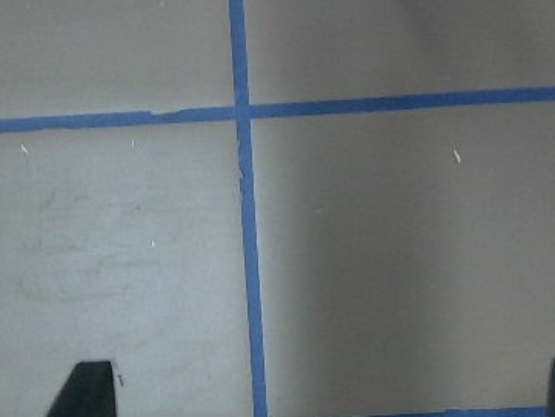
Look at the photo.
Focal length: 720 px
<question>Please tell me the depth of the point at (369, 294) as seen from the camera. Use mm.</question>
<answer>522 millimeters from the camera.</answer>
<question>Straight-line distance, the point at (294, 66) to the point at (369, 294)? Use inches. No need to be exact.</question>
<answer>Around 7 inches.</answer>
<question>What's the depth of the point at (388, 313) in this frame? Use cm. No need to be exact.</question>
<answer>52 centimeters.</answer>
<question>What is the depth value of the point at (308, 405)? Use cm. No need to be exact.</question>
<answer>I'd estimate 54 centimeters.</answer>
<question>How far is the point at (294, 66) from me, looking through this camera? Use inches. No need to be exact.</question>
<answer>Roughly 19 inches.</answer>
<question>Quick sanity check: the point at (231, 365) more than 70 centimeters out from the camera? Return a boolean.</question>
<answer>false</answer>
